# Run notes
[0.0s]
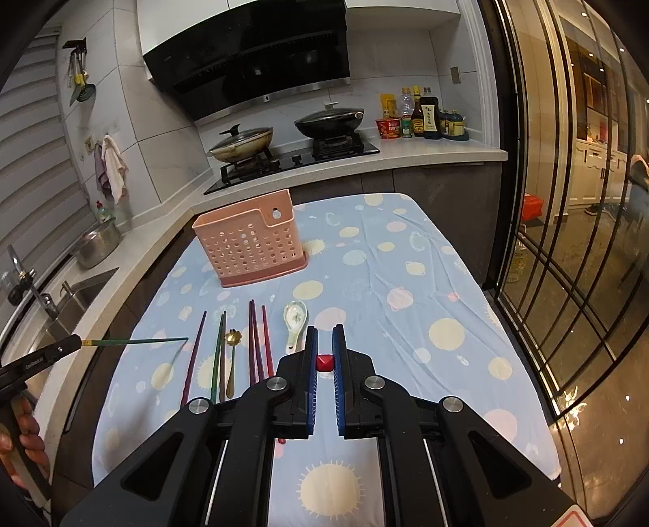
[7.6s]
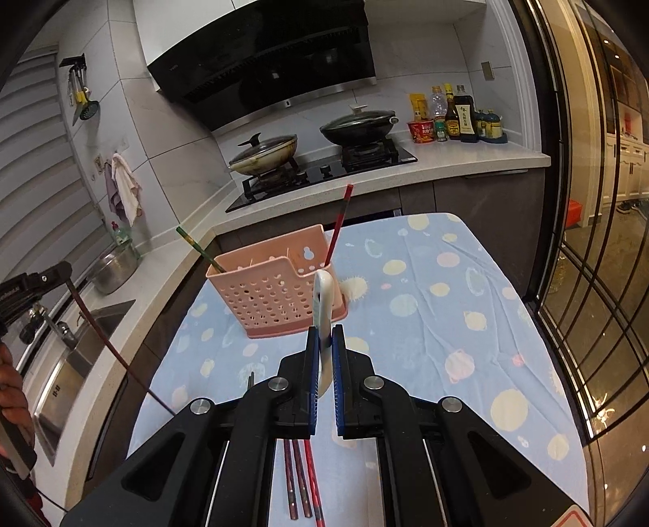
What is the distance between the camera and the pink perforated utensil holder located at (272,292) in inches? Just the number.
14.2

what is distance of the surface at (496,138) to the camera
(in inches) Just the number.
30.7

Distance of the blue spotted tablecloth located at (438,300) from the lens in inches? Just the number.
14.6

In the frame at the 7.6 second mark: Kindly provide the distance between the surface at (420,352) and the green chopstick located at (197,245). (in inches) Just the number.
14.4

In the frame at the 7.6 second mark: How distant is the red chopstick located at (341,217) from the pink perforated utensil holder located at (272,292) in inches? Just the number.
5.8

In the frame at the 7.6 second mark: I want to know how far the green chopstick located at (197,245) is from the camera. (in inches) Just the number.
14.0

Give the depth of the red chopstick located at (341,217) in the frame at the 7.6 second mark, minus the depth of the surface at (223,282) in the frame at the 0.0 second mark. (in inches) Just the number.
-6.8

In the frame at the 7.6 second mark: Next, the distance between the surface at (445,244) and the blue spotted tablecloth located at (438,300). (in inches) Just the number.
6.4

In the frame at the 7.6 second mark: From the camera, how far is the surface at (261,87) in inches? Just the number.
35.7

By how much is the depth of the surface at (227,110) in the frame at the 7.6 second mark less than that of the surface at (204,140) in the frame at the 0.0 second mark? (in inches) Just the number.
9.4

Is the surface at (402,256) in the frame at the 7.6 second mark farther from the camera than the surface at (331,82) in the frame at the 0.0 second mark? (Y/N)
N

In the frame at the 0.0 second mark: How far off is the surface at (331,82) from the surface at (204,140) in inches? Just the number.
31.6

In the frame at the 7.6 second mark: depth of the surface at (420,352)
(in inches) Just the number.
12.2

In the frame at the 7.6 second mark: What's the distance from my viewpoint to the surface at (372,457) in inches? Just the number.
8.6

